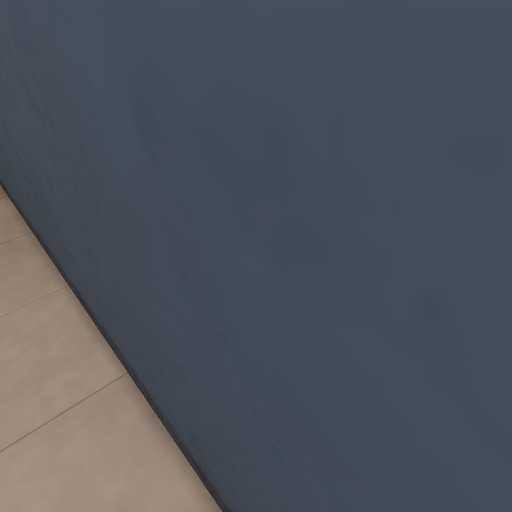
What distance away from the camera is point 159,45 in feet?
0.713

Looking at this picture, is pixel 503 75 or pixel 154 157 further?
pixel 154 157

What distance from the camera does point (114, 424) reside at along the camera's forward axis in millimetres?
1070

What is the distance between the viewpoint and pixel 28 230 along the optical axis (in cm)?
198.8

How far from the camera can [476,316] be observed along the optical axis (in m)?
0.132

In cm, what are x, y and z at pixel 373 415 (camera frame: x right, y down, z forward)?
(6.7, 9.1, 21.1)

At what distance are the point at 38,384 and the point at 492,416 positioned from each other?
4.476 feet

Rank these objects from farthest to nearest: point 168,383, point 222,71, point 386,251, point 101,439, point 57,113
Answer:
1. point 101,439
2. point 168,383
3. point 57,113
4. point 222,71
5. point 386,251

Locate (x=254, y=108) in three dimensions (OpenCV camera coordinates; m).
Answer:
(-0.001, -0.070, 0.176)

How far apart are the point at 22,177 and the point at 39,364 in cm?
62.5

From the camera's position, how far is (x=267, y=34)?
0.151 meters

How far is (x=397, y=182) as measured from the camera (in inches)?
5.27

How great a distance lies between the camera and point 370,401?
207 millimetres

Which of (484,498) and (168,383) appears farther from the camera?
(168,383)

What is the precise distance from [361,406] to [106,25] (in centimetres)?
30.3

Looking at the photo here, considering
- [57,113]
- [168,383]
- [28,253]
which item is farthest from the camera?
[28,253]

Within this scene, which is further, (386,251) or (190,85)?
(190,85)

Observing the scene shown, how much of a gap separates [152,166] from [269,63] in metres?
0.174

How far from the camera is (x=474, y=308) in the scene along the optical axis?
132mm

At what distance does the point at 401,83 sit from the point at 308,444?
280mm

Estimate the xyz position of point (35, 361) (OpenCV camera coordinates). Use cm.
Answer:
(-75.8, 36.3, 127.2)

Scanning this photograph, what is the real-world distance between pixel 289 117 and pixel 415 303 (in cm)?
9.5

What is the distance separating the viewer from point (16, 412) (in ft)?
3.674
